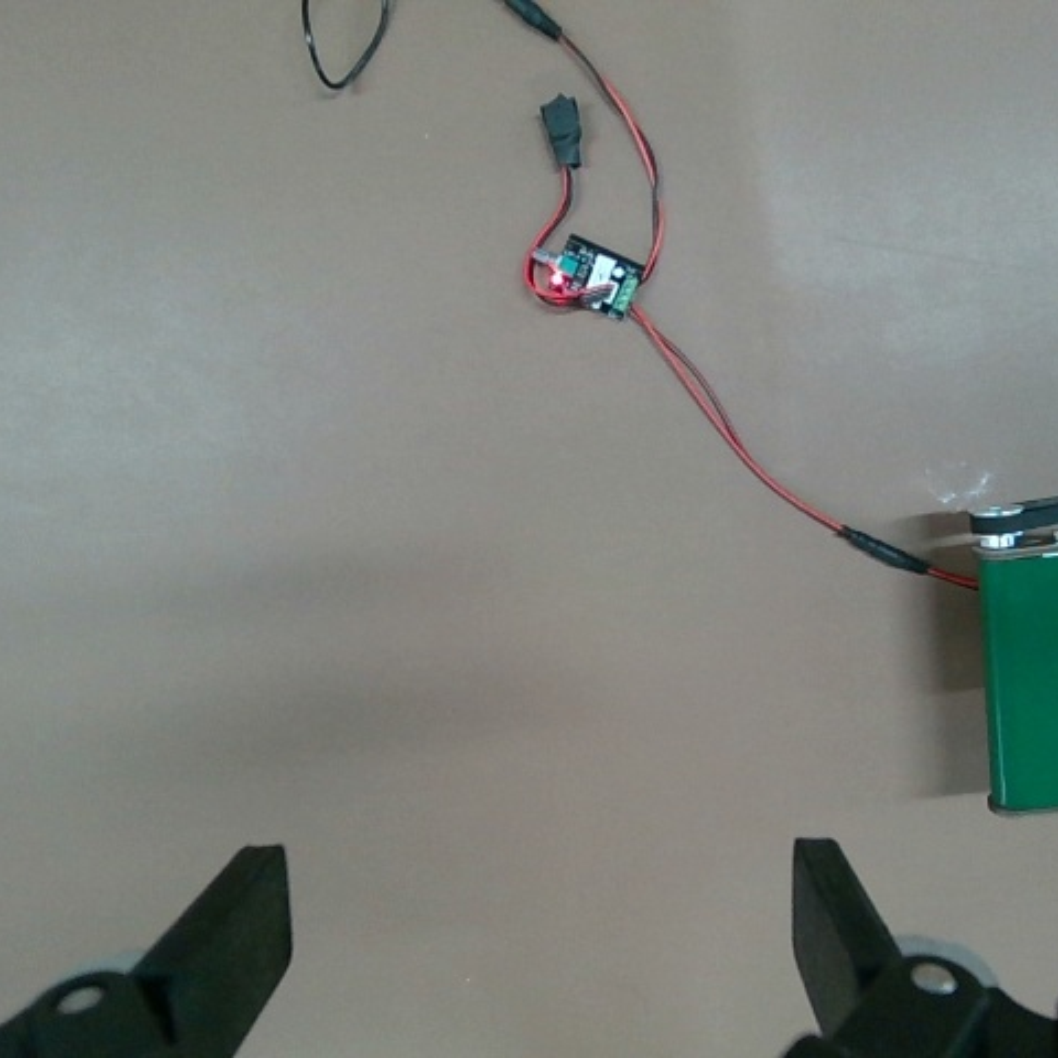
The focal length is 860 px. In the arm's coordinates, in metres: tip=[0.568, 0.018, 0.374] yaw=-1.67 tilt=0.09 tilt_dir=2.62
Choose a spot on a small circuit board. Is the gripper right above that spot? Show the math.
Small circuit board: at (585, 265)
Spot straight below the gripper: (605, 534)
Error right in the picture ≈ -0.008 m
Error up in the picture ≈ 0.164 m
Picture right, in the arm's axes = (cos(yaw), sin(yaw)) = (cos(-1.67), sin(-1.67)) = (-0.099, -0.995)
Picture up, in the arm's axes = (-sin(yaw), cos(yaw)) = (0.995, -0.099)
Move = error right × picture right + error up × picture up = -0.008 × (-0.099, -0.995) + 0.164 × (0.995, -0.099) = (0.164, -0.008) m
Goal = tip + move = (0.568, 0.018) + (0.164, -0.008) = (0.732, 0.010) m
Distance to move = √(0.164² + (-0.008)²) = 0.164 m
Lined up (within 0.02 m)? 0.164 ≥ 0.02, so no
